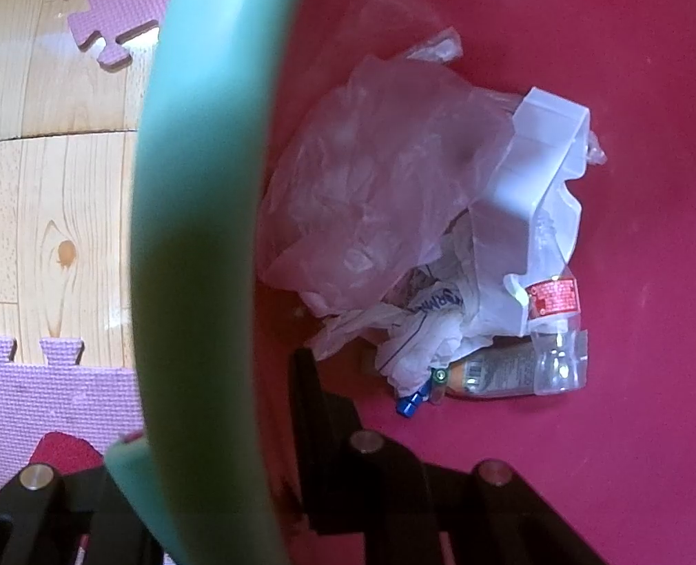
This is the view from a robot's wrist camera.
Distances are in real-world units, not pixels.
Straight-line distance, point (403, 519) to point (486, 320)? 190 millimetres
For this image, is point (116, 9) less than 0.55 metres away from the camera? yes
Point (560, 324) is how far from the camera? 213 millimetres
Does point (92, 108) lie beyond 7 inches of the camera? yes
